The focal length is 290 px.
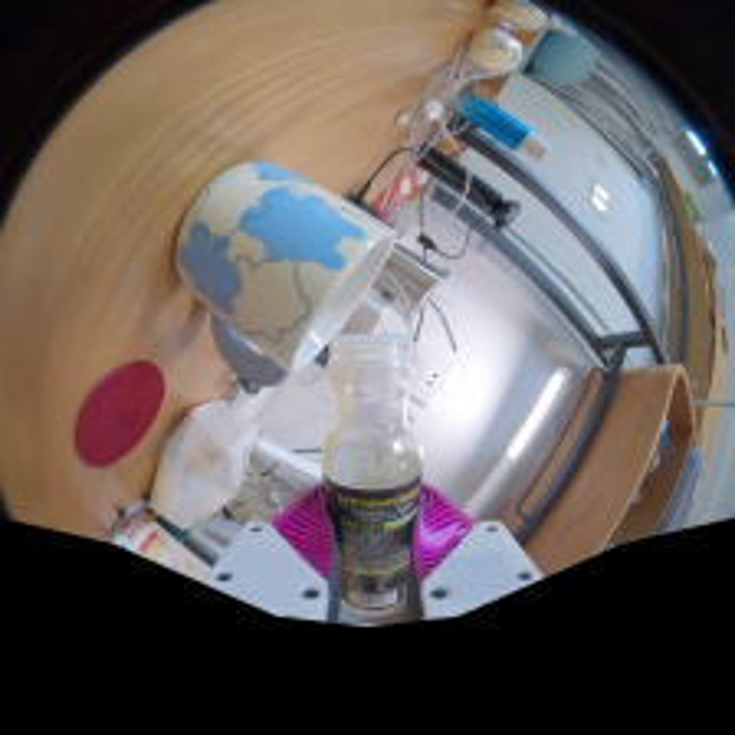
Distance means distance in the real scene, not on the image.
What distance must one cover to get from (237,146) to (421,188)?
0.40 meters

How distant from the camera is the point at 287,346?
0.337ft

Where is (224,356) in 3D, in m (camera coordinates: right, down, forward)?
(-0.097, -0.007, 0.175)

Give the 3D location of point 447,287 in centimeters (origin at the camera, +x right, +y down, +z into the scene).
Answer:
(14.1, -14.1, 48.8)

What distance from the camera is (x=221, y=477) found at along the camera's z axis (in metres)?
0.24

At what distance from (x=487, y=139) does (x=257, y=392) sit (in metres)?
0.45

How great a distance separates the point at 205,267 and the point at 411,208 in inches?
18.53

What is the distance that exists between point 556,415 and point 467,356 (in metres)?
0.25

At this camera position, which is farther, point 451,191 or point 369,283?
point 451,191

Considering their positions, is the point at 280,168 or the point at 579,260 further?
the point at 579,260

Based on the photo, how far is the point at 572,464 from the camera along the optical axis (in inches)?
14.45

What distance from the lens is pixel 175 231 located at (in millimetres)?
97

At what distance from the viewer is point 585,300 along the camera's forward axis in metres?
0.50

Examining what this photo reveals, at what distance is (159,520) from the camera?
10.71 inches

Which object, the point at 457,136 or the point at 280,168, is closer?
the point at 280,168

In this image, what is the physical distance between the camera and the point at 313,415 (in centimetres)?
46.1

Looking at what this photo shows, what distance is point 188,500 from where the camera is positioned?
0.22 metres

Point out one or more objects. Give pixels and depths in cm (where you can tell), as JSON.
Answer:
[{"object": "round mug", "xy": [280, 257], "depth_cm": 9.1}, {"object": "wooden table", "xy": [132, 198]}, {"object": "clear plastic water bottle", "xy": [372, 444]}, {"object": "red round coaster", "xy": [123, 408]}]
